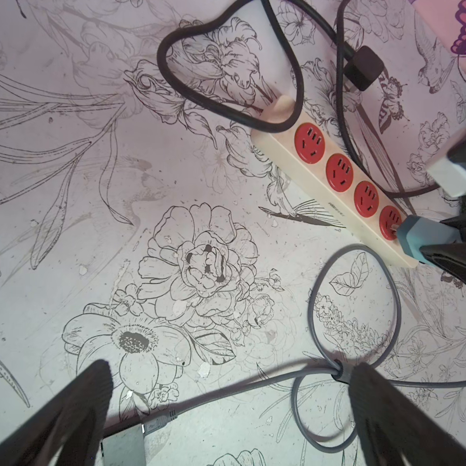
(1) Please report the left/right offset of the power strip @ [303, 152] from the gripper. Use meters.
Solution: right 0.067 m
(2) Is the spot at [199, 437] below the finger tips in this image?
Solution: yes
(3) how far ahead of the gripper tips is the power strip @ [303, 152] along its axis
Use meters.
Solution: 0.190 m
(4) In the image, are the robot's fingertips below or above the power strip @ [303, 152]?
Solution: below
